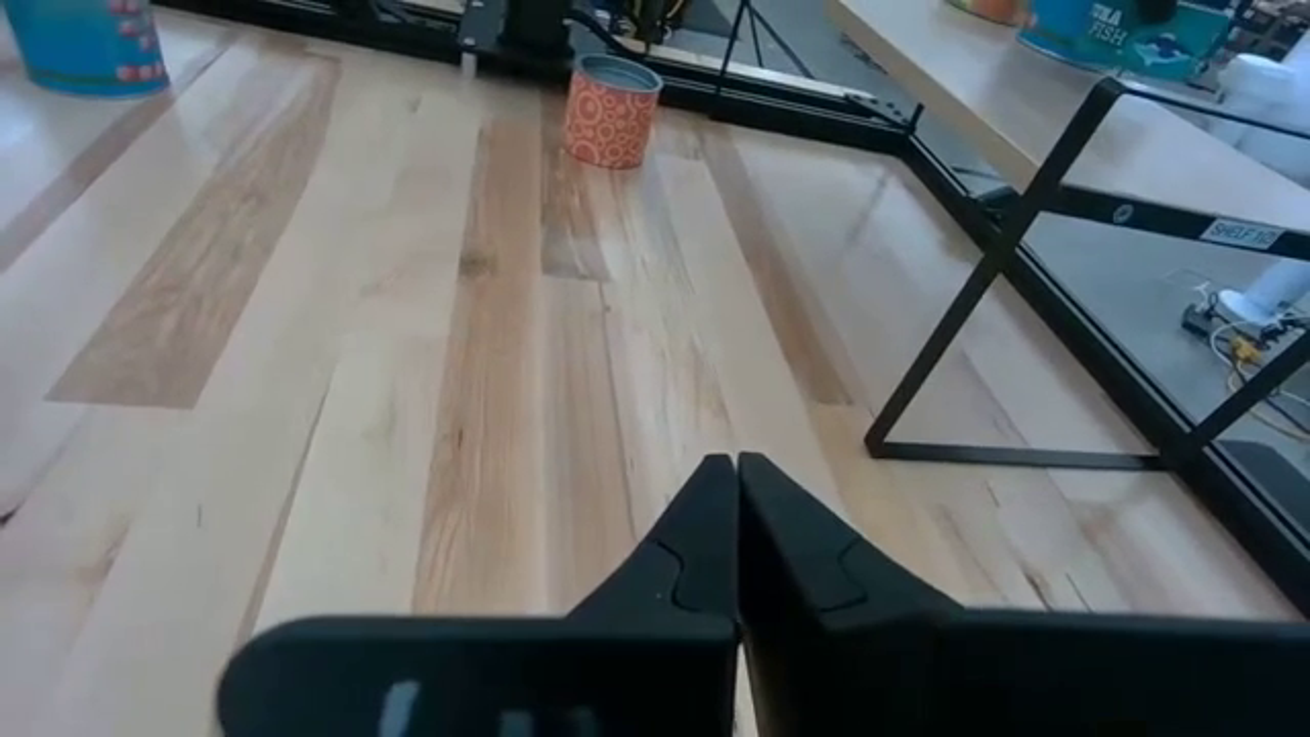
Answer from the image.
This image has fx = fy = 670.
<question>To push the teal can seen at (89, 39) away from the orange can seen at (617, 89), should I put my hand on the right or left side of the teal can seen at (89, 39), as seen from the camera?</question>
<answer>right</answer>
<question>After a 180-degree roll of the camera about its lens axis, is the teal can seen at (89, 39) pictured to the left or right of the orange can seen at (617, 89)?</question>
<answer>right</answer>
